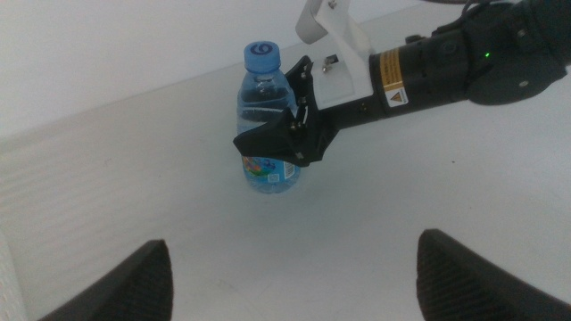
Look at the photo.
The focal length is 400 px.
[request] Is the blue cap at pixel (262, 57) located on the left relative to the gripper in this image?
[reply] Yes
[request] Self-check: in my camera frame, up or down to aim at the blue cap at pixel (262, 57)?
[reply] Up
